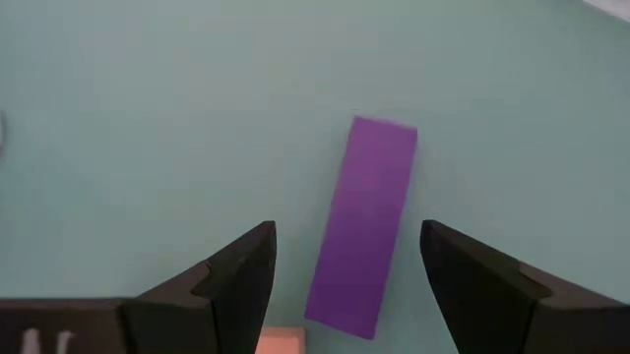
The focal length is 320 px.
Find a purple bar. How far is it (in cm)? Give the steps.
Pixel: (362, 225)
Endpoints: (338, 329), (386, 120)
Size in pixels = √((386 - 338)² + (329 - 120)²) = 214 px
True size ≈ 7.5 cm
Distance from the camera = focal length · true size / size in pixels = 320 · 7.5 / 214 = 11.2 cm
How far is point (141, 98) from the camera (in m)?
0.151
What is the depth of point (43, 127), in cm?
15.4
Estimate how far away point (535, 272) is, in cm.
6.7
